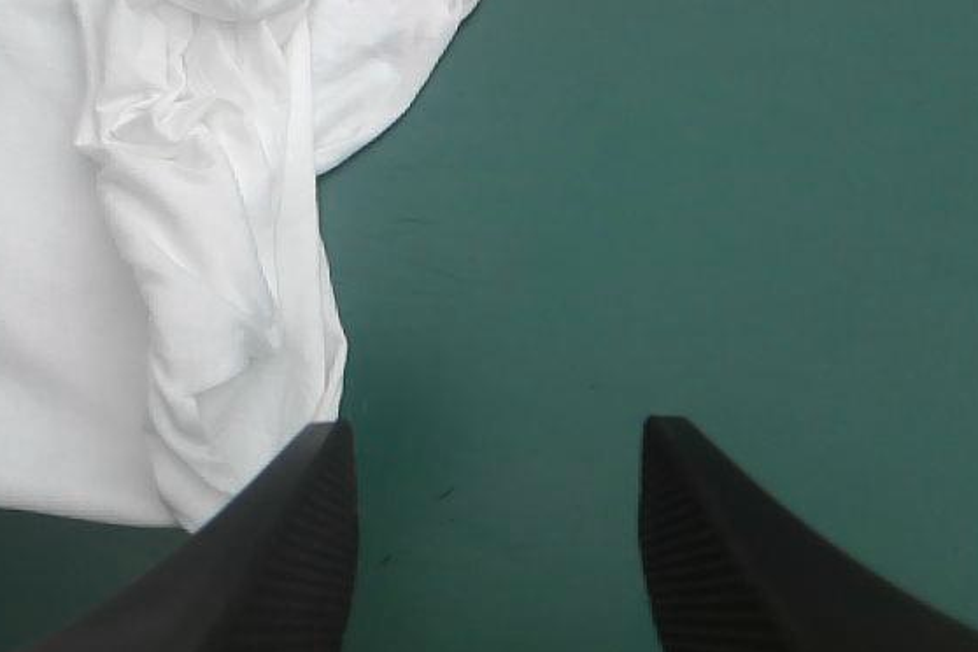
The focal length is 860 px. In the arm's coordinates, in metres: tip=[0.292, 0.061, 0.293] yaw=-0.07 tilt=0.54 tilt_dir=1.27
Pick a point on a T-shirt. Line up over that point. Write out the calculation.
T-shirt: pixel (27, 277)
Going straight down, the gripper lands at: (405, 423)
Offset right in the picture: about -0.136 m
Offset up in the picture: about 0.050 m
Picture right, in the arm's axes = (cos(yaw), sin(yaw)) = (cos(-0.07), sin(-0.07)) = (0.998, -0.070)
Picture up, in the arm's axes = (-sin(yaw), cos(yaw)) = (0.070, 0.998)
Move = offset right * picture right + offset up * picture up = -0.136 * (0.998, -0.070) + 0.050 * (0.070, 0.998) = (-0.132, 0.059) m
Goal = tip + move = (0.292, 0.061) + (-0.132, 0.059) = (0.160, 0.120) m
Length of the move = sqrt((-0.132)^2 + 0.059^2) = 0.145 m
Lined up before moving (within 0.02 m)? 0.145 >= 0.02, so no
